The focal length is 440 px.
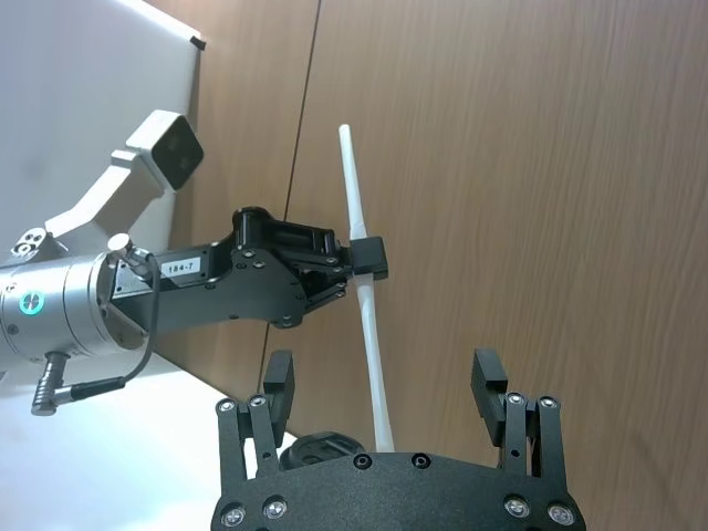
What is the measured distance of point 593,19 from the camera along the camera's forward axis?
434 mm

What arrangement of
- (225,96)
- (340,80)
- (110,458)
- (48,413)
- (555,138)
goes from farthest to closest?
1. (225,96)
2. (340,80)
3. (110,458)
4. (555,138)
5. (48,413)

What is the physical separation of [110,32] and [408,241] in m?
0.652

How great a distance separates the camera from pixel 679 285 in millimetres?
377

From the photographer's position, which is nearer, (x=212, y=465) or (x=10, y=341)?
(x=10, y=341)

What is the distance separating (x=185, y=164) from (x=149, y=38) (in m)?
0.659

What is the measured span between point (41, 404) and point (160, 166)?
0.157 meters

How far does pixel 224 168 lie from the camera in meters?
0.817

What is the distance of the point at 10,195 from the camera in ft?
2.280

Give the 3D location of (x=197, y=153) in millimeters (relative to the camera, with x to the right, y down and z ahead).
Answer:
(-116, -82, 317)

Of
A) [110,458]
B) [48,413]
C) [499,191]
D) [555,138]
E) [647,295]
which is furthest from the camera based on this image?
[110,458]

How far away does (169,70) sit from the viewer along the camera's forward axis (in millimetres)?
842

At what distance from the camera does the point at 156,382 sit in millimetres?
768

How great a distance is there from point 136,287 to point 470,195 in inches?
15.29

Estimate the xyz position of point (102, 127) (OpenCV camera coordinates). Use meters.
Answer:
(-0.456, -0.248, 0.774)

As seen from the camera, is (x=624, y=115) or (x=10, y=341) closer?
(x=10, y=341)

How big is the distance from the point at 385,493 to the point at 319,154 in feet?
1.990

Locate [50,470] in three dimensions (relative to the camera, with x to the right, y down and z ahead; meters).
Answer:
(-0.342, 0.230, 0.482)

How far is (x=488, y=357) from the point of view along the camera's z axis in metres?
0.166

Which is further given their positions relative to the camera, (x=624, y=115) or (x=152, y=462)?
(x=152, y=462)

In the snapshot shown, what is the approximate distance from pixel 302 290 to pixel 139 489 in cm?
39.2

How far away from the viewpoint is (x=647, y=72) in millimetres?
402

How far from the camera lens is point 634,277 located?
0.399m
